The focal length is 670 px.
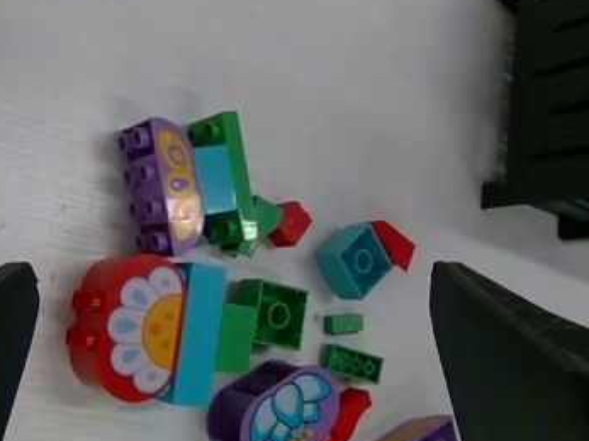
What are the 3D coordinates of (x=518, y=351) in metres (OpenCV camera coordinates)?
(0.034, 0.020, 0.103)

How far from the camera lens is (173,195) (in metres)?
0.29

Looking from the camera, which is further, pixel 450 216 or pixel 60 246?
pixel 450 216

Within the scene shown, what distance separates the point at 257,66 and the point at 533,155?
21.0 cm

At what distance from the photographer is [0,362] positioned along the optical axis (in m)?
0.13

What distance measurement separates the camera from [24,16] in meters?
0.29

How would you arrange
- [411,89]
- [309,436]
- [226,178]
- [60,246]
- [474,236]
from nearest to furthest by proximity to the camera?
1. [60,246]
2. [226,178]
3. [309,436]
4. [411,89]
5. [474,236]

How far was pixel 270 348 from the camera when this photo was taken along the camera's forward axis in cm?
35.9

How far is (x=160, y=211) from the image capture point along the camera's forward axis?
0.968ft

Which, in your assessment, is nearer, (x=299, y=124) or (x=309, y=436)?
(x=309, y=436)

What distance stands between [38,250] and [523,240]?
0.37 metres

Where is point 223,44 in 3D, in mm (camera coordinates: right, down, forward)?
(-39, -95, 356)

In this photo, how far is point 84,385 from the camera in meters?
0.29

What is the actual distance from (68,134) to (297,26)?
0.16 metres

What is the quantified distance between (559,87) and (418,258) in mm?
152

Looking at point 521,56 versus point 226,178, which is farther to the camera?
point 521,56

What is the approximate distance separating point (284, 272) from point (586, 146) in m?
0.22

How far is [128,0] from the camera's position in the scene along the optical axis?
322mm

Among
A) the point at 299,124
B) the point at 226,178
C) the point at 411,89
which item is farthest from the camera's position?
the point at 411,89

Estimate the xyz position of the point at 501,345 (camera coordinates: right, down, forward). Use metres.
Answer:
(0.034, 0.020, 0.111)

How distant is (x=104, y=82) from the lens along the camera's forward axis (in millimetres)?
312

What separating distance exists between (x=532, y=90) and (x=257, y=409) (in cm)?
30.2

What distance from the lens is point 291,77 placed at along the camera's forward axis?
1.260 ft
